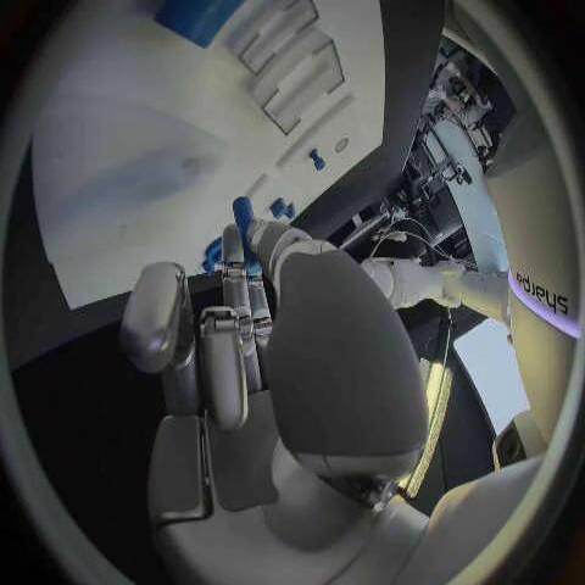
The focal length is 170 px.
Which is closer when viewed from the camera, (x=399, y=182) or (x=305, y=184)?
(x=305, y=184)

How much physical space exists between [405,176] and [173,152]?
70.3 cm

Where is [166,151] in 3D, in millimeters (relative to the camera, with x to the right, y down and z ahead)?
(-92, -85, 86)

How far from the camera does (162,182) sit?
0.10 m

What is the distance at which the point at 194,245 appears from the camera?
213 mm

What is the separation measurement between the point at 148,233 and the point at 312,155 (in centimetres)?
20.7

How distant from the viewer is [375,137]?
0.21 m

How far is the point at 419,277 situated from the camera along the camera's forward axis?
14.16 inches

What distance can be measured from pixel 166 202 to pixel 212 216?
69 millimetres

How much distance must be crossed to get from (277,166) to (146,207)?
0.483 feet

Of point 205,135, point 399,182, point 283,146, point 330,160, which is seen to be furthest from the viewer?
point 399,182

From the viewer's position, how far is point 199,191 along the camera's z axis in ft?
0.46

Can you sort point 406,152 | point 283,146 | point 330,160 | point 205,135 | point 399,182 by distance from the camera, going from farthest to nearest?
point 399,182, point 406,152, point 330,160, point 283,146, point 205,135

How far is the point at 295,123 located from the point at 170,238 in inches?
6.77

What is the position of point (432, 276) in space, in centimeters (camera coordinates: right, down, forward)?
(41.6, -3.7, 36.4)

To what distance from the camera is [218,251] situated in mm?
249

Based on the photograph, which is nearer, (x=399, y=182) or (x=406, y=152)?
(x=406, y=152)

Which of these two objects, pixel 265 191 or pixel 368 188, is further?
pixel 368 188

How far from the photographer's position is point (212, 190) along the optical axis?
15.2 cm

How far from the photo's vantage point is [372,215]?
143.5 cm

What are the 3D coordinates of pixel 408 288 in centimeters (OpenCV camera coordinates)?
(31.1, -0.8, 35.4)

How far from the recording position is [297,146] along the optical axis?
161 mm

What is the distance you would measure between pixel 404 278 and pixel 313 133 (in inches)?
13.97
